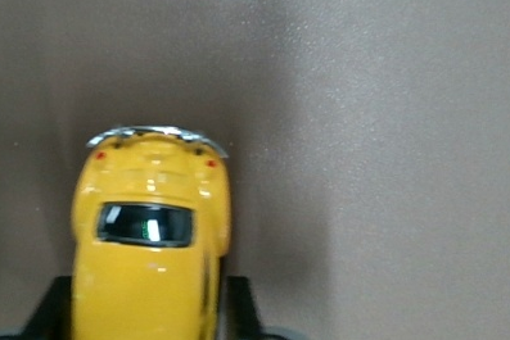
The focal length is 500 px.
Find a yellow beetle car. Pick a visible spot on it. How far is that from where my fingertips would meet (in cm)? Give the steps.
Where the fingertips would meet: pixel (151, 302), depth: about 16.4 cm
Yellow beetle car: pixel (150, 202), depth: about 13.1 cm
Forward = object depth - fingertip depth = 13.1 - 16.4 = -3.3 cm
Right of the fingertips: about 0.2 cm
Down from the fingertips: about -3.9 cm
Straight-line distance = sqrt(forward^2 + right^2 + down^2) = sqrt((-3.3)^2 + 0.2^2 + (-3.9)^2) = 5.1 cm
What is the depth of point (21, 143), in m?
0.15
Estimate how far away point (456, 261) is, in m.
0.15
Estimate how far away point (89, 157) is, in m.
0.15
